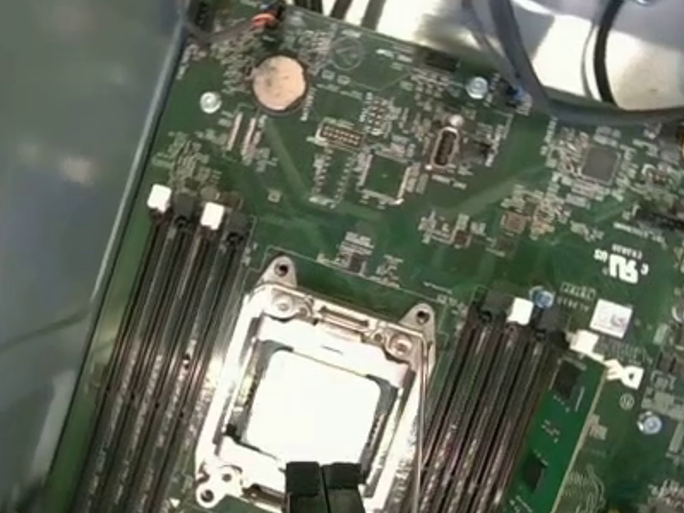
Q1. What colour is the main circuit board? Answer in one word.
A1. Green

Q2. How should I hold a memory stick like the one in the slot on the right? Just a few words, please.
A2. By its edges, avoiding the contacts.

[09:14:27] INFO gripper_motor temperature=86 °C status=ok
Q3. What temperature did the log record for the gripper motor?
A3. The log recorded a gripper motor temperature of 86 °C.

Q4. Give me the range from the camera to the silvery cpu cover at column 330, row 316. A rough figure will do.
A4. I'd estimate 26 centimeters.

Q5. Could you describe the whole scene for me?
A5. A computer motherboard is seen from above, with a metal-framed processor socket in the lower middle and long dark memory slots on both sides of it. A round coin-cell battery sits near the top left, and dark cables run across a shiny metal surface at the top right. The dark tips of a gripper poke in at the bottom edge.

